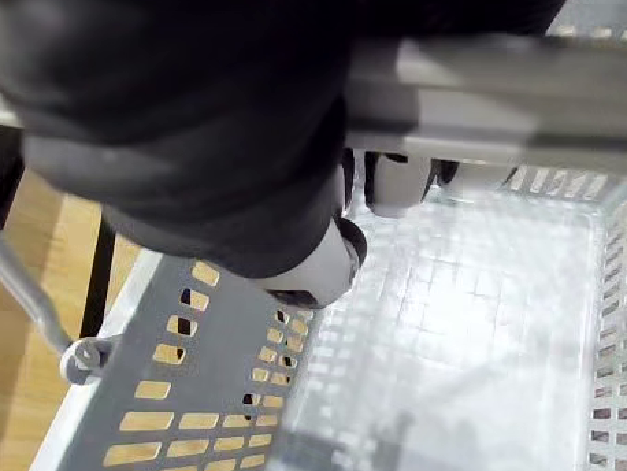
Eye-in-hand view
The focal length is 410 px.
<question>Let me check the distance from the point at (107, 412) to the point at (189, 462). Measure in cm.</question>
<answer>about 6.9 centimetres</answer>
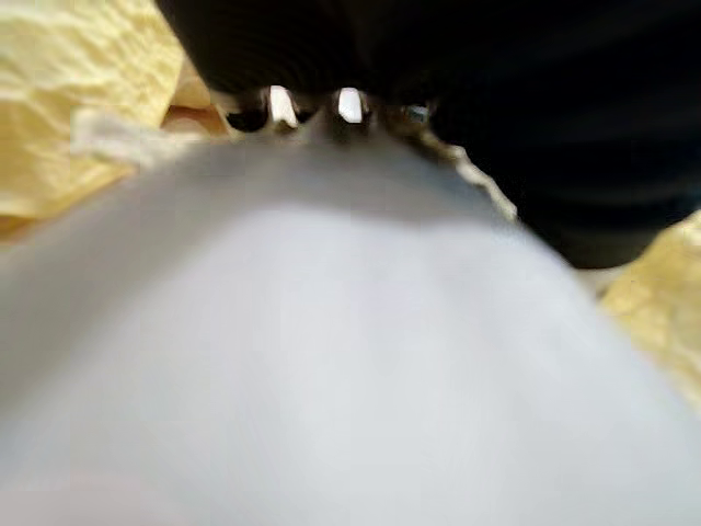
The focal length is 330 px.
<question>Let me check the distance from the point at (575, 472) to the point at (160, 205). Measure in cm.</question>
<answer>about 11.7 centimetres</answer>
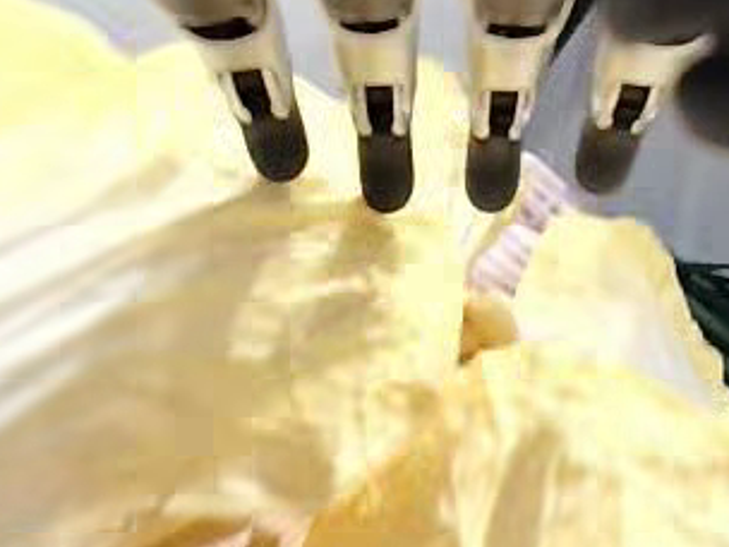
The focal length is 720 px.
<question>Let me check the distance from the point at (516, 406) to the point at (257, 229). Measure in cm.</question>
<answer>about 6.9 centimetres</answer>
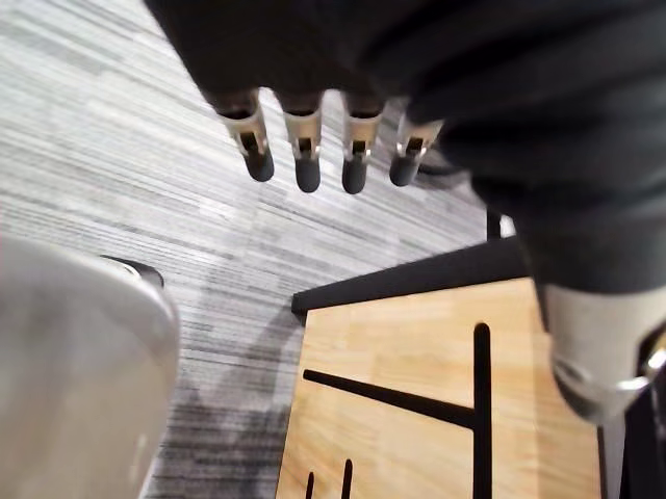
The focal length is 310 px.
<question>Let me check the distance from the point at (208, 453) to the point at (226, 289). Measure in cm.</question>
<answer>about 34.2 centimetres</answer>
